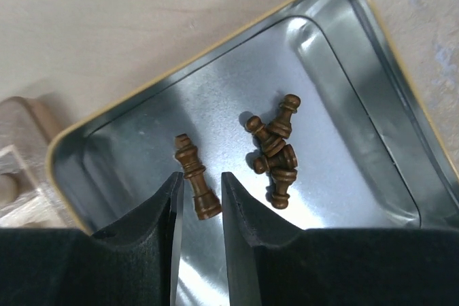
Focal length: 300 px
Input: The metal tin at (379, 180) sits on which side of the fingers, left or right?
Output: Right
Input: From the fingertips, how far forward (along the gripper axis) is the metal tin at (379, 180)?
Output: Around 0.028 metres
